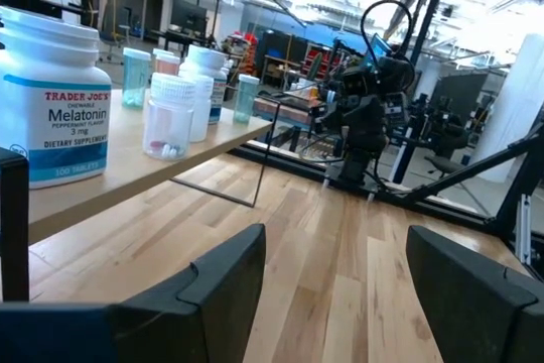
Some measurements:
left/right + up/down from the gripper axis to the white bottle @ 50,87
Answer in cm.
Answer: Left 13.6 centimetres, then up 4.6 centimetres
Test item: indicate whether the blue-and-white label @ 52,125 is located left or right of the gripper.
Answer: Left
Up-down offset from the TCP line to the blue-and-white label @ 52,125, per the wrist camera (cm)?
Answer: Up 2.8 centimetres
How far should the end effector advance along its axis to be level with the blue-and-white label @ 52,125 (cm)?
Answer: 6.4 centimetres
